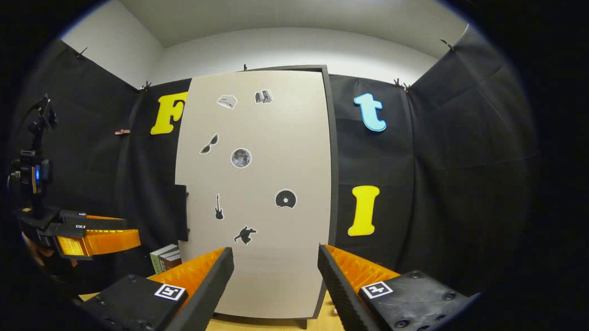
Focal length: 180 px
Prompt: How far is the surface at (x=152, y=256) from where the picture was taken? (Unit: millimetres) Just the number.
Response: 442

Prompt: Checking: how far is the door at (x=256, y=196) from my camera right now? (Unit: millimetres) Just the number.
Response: 344

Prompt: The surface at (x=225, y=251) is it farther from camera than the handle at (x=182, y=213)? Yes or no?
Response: No

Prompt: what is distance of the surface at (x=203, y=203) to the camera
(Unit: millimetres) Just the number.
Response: 335

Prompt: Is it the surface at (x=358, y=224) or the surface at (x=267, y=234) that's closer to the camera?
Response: surface at (x=267, y=234)

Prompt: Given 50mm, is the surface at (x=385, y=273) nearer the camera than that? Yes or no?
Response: No

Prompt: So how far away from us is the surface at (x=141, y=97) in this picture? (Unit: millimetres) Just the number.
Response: 761

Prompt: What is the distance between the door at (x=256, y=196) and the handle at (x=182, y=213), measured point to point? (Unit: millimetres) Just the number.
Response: 171

